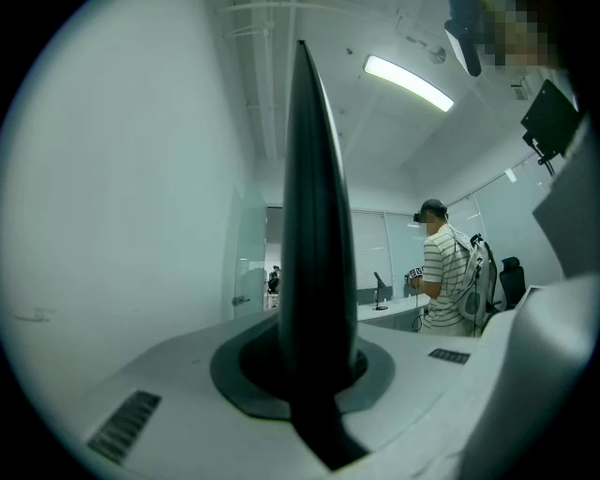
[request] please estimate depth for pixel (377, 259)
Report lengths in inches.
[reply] About 83.7in
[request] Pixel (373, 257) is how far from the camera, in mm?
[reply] About 2126mm
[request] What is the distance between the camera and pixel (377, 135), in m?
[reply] About 2.018m
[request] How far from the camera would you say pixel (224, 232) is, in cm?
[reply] About 124.3cm
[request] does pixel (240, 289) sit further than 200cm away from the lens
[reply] No
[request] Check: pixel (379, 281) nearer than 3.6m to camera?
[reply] Yes
